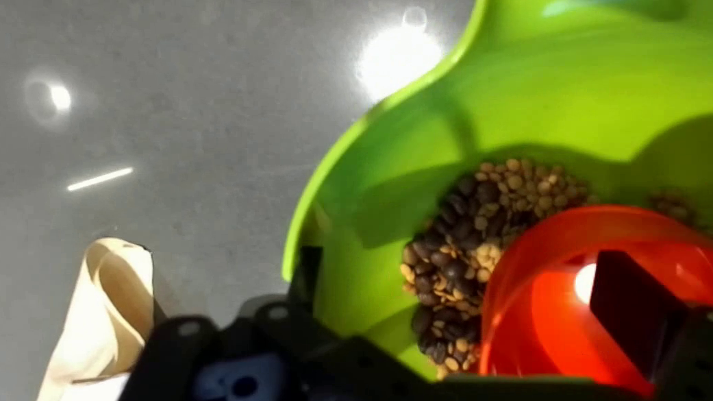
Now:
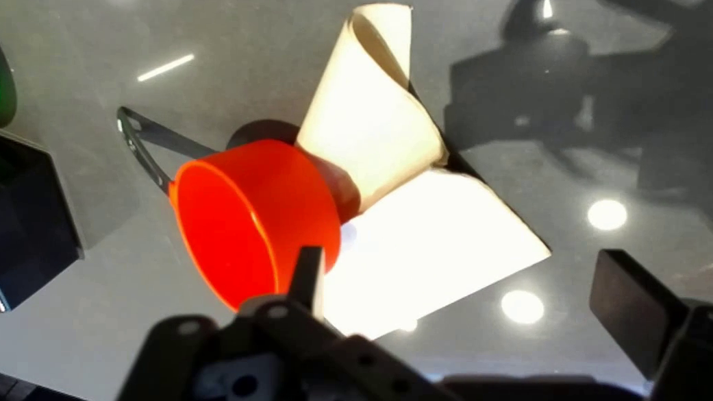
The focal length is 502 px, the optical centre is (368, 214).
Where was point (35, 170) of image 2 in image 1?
out of view
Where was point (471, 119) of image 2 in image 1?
hidden
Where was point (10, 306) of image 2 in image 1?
out of view
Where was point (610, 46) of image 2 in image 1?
hidden
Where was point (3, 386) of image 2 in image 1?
out of view
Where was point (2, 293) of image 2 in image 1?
out of view
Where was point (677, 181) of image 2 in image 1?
hidden
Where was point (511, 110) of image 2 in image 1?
hidden
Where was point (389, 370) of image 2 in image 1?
on the gripper
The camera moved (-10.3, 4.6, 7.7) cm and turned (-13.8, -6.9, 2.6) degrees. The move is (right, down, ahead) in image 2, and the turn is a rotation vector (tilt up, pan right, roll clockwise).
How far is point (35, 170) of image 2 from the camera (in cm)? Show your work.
In image 1: out of view, so can't triangulate
Depth by eye ≈ 36.3 cm
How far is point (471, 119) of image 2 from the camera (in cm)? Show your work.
In image 1: hidden, so can't triangulate
Depth by eye ≈ 22.9 cm
